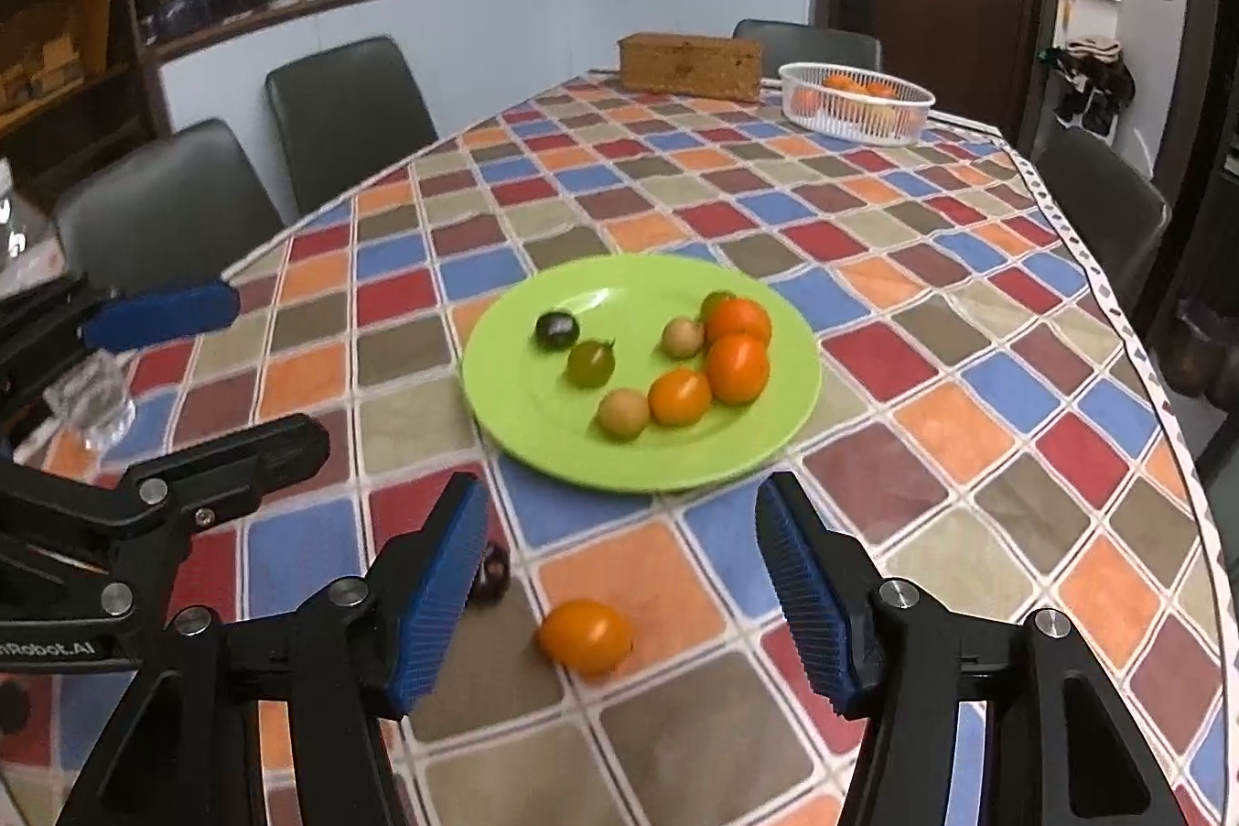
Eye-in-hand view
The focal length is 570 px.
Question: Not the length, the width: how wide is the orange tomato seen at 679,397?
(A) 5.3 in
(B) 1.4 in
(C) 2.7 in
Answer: (B) 1.4 in

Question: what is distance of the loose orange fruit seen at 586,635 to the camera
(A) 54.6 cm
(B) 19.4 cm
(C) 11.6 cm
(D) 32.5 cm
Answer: (B) 19.4 cm

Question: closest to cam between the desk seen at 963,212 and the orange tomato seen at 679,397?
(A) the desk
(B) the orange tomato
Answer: (B) the orange tomato

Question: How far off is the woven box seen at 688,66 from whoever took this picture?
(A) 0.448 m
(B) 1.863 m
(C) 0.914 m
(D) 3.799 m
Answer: (C) 0.914 m

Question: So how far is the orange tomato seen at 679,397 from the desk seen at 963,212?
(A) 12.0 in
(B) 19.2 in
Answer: (B) 19.2 in

